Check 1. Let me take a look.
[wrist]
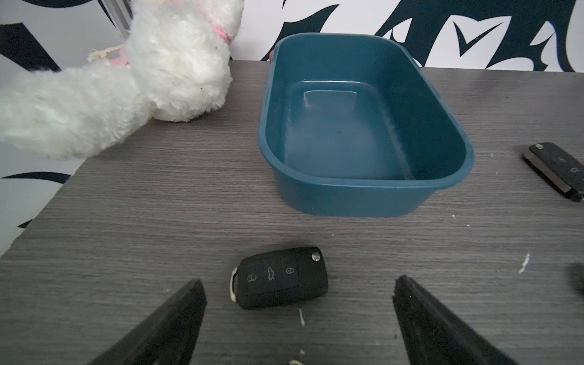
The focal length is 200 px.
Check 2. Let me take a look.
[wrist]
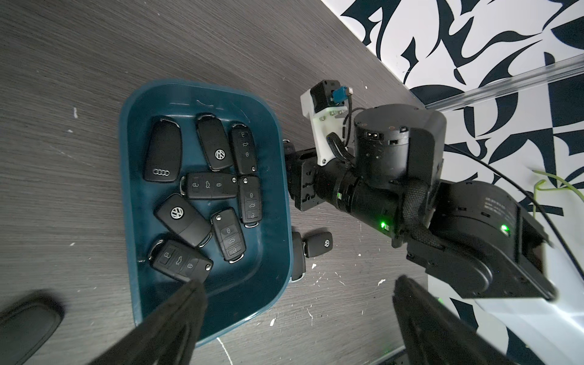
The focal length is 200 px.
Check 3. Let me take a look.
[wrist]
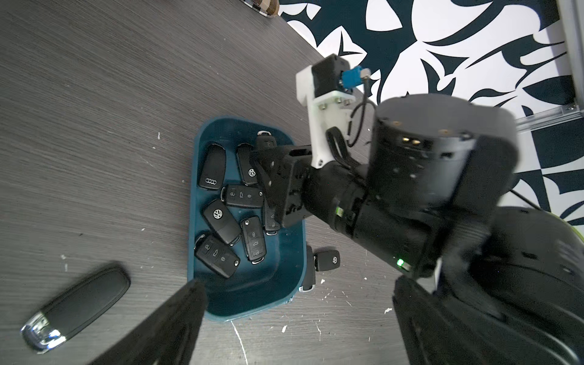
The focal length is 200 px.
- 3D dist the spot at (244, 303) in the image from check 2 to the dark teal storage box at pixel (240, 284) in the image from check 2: 3.4 cm
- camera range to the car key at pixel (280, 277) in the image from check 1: 14.3 cm
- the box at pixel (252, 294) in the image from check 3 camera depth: 29.4 cm
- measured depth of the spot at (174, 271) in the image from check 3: 27.0 cm
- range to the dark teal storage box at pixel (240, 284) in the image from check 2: 27.6 cm
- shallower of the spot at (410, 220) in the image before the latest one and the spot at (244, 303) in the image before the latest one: the spot at (410, 220) in the image before the latest one
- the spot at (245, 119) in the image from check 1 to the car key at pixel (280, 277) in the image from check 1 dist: 19.6 cm
